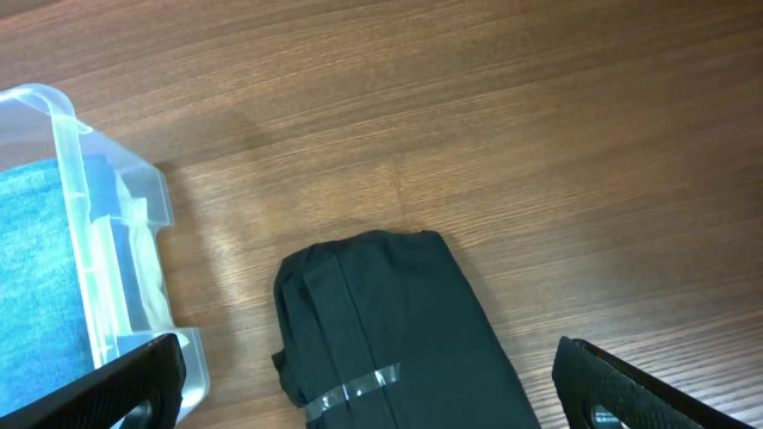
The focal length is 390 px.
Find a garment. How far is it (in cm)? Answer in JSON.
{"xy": [394, 340], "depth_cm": 31.1}
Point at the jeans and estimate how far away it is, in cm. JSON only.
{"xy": [36, 274], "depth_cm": 29.0}
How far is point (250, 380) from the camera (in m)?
0.354
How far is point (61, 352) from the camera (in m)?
0.277
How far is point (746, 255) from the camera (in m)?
0.346
